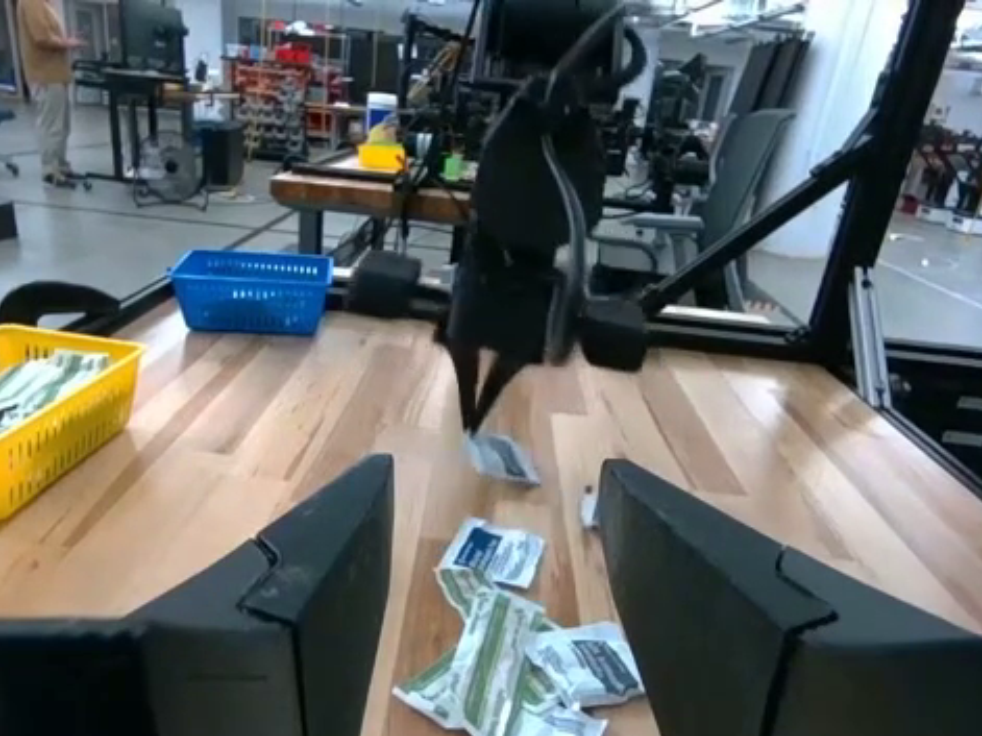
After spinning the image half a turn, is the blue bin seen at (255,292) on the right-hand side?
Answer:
yes
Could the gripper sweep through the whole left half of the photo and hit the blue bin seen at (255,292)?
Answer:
yes
